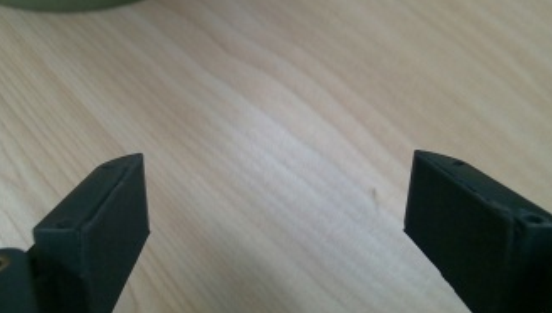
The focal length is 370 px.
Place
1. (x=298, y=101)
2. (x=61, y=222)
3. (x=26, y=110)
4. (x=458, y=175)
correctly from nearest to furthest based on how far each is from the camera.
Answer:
(x=61, y=222) < (x=458, y=175) < (x=26, y=110) < (x=298, y=101)

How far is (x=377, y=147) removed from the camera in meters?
0.175

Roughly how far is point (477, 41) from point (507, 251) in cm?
19.1

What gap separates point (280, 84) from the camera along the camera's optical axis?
17.7 centimetres

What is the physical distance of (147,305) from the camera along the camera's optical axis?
12.6 centimetres

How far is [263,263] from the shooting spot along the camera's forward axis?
0.466 ft

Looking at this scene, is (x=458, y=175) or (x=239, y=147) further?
(x=239, y=147)

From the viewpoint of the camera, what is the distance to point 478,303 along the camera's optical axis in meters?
0.077

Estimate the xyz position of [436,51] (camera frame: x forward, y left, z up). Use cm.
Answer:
(21.2, -9.0, 5.9)

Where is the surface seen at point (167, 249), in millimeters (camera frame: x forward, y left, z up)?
(135, 41, -35)

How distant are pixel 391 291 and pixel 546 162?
113 millimetres

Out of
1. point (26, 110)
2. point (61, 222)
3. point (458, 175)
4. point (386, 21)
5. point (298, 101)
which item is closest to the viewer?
point (61, 222)

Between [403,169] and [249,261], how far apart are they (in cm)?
8.3

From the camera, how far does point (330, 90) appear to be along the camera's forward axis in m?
0.182

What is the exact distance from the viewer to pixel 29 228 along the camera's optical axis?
0.126m

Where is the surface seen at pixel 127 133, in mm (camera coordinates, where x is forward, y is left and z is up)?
(149, 63, 10)

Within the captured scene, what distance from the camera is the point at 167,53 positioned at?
0.169 metres

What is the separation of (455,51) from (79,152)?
20.4cm

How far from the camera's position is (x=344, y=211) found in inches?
6.24

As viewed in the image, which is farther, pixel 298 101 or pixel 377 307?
pixel 298 101

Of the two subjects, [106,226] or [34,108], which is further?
[34,108]

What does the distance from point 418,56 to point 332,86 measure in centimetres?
5.9

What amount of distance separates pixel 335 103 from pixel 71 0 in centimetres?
13.4
